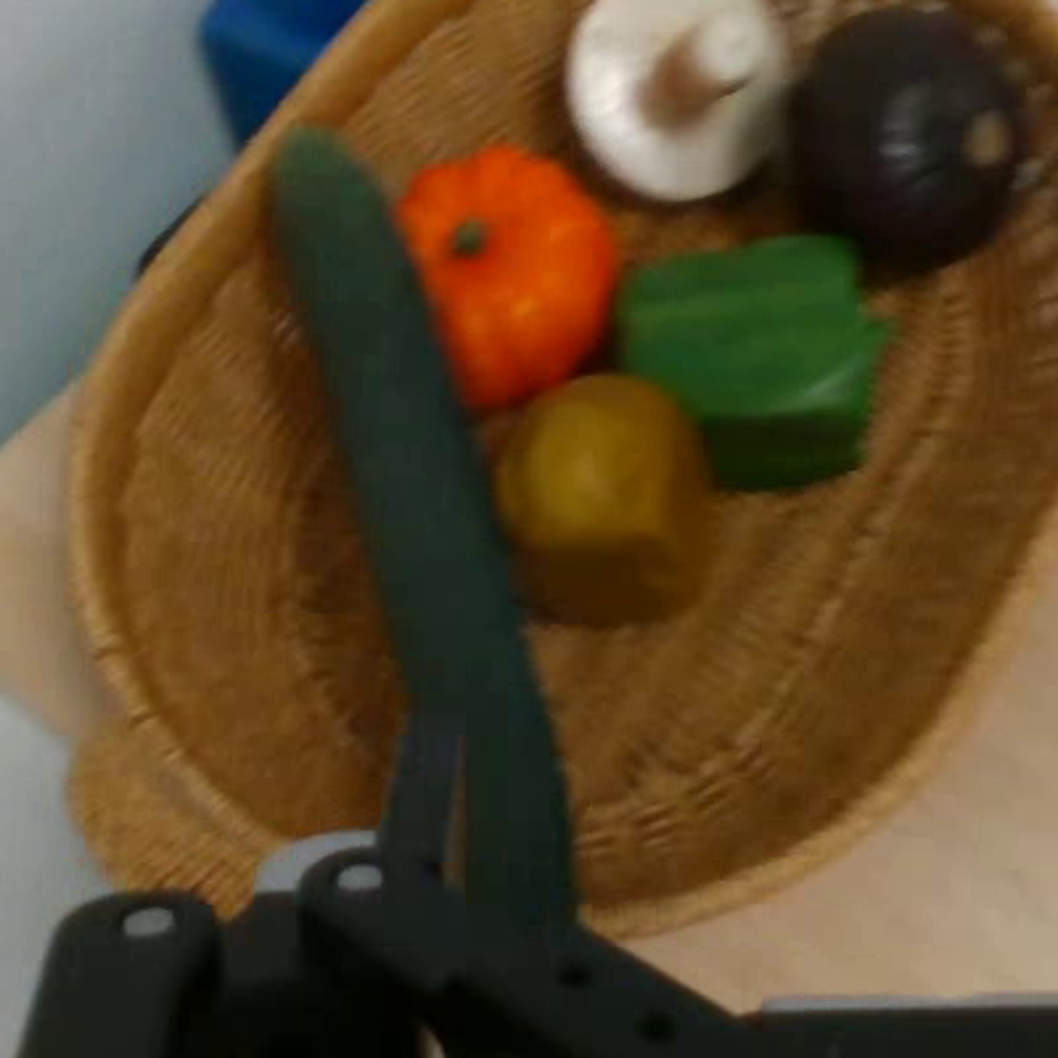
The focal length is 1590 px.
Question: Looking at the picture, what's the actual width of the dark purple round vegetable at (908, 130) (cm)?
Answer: approximately 7 cm

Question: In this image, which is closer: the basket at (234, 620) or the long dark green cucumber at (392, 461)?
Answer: the long dark green cucumber

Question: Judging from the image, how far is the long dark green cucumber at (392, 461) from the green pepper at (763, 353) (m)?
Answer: approximately 0.12 m

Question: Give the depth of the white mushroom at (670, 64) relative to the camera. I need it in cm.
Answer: approximately 51 cm

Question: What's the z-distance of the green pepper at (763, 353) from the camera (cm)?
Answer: approximately 46 cm

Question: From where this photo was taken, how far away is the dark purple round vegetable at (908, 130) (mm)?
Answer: approximately 481 mm

